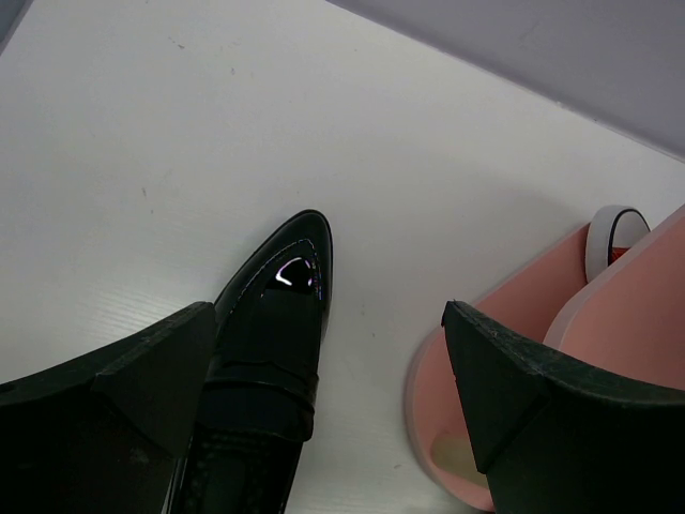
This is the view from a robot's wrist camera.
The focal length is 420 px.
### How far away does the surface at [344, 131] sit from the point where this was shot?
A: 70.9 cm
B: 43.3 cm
B

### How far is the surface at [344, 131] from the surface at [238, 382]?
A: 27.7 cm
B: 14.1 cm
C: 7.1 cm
A

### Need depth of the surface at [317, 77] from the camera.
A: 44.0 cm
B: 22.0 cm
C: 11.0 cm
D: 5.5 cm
A

